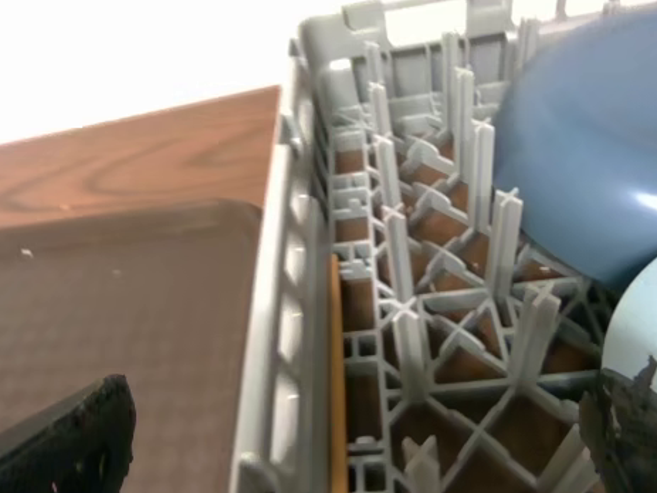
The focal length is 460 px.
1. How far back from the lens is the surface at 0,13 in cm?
42.0 cm or so.
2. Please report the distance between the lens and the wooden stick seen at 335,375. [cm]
Depth: 24.0 cm.
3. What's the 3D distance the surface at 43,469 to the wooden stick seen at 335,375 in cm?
The distance is about 17.8 cm.
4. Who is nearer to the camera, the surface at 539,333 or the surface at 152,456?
The surface at 539,333 sits closer.
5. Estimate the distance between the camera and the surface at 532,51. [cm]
30.6 cm.
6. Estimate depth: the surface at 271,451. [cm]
Somewhere near 15.5 cm.
